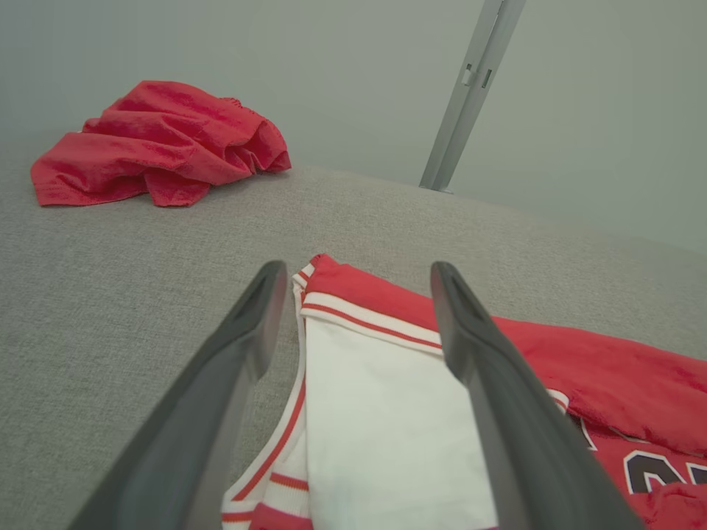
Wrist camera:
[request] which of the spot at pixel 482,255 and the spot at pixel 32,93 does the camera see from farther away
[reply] spot at pixel 32,93
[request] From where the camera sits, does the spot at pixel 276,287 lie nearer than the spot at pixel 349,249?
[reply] yes
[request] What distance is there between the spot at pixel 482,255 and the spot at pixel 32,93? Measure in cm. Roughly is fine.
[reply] 92
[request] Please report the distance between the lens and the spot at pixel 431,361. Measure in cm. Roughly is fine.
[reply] 22
